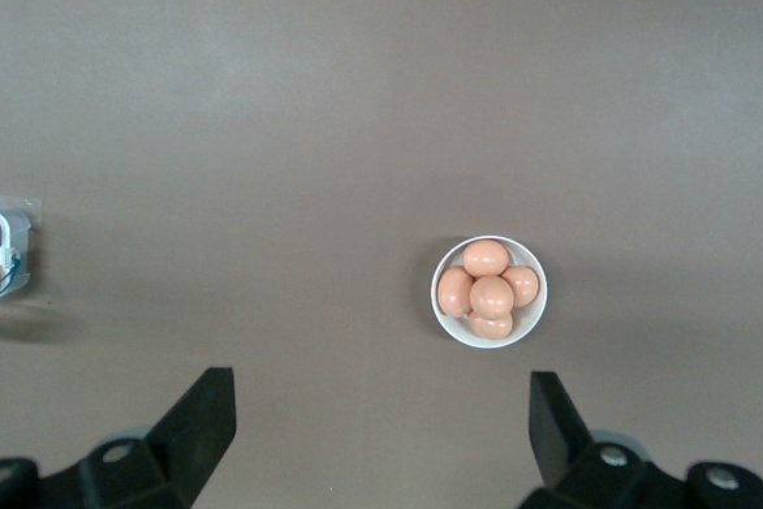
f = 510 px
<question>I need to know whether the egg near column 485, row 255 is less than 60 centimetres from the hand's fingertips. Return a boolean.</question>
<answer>True</answer>
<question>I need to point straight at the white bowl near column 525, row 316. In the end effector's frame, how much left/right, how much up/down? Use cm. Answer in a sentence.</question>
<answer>Aligning the claw with the white bowl near column 525, row 316 in the gripper's own frame takes 12.4 centimetres right and 10.6 centimetres down.</answer>
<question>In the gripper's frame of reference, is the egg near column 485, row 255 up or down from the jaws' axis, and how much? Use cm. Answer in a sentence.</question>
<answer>The up/down offset of the egg near column 485, row 255 from the tool axis, in the gripper frame, is 3.8 centimetres down.</answer>
